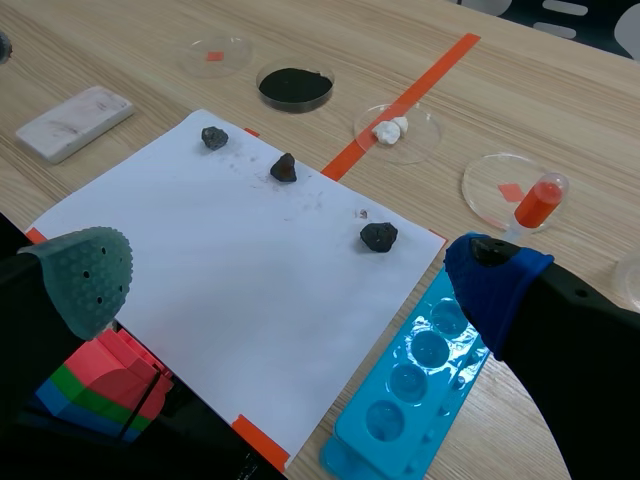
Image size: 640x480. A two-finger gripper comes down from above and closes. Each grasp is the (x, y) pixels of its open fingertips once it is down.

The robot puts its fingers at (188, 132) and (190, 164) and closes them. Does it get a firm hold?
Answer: No

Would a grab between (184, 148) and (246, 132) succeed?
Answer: Yes

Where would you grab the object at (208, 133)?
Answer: [[197, 144], [233, 142]]

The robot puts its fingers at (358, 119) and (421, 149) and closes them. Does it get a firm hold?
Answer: Yes

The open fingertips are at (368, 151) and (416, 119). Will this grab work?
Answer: Yes

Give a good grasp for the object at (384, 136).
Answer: [[363, 145], [419, 125]]

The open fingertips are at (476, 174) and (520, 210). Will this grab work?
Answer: No

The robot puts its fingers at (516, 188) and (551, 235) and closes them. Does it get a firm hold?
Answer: Yes

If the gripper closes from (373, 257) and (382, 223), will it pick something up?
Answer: Yes

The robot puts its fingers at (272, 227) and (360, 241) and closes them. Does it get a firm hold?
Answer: No

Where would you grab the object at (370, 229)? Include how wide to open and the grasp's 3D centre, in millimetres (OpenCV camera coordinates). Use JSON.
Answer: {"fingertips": [[374, 260], [380, 221]], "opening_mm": 41, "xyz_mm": [43, 2, 331]}

